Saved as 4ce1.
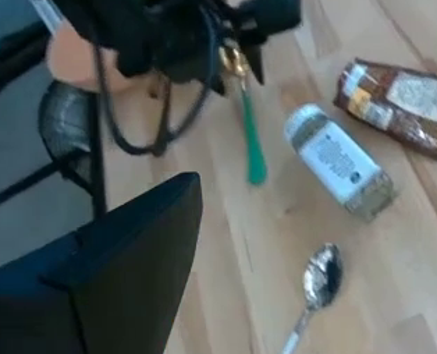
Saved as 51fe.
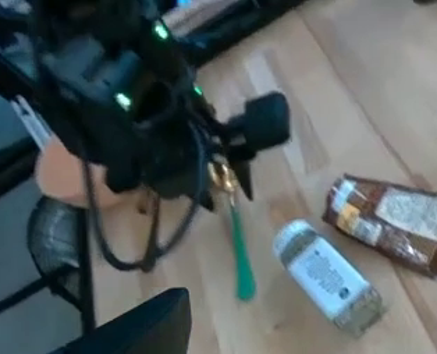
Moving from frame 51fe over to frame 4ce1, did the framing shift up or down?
Down.
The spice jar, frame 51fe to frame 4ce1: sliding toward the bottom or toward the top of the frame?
Toward the top.
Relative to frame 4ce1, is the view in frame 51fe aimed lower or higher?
Higher.
